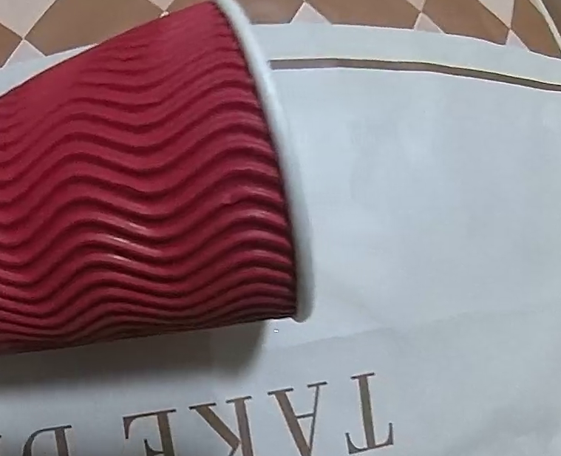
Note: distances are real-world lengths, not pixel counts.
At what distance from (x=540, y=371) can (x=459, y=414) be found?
49 millimetres

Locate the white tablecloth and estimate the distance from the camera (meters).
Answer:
[468,262], 0.174 meters

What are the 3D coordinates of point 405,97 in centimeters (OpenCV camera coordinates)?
(5.4, -5.8, 18.6)

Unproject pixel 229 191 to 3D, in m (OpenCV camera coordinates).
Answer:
(-0.009, -0.006, 0.079)

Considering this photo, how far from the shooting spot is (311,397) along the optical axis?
14.8 centimetres

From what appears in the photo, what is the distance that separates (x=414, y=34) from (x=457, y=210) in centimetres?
8.6

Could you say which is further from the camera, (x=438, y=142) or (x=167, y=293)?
(x=438, y=142)

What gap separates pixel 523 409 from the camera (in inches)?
6.52

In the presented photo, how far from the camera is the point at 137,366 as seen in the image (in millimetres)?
139

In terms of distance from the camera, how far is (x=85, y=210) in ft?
0.26

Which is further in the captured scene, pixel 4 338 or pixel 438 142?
pixel 438 142

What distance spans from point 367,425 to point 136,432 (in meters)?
0.08

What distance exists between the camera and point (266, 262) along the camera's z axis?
8.5 centimetres

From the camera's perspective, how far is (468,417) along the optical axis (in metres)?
0.16

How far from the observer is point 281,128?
0.259 feet

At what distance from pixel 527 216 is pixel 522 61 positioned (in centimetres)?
9.2

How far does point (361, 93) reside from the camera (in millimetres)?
181

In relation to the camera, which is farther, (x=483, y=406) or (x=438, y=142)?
(x=438, y=142)
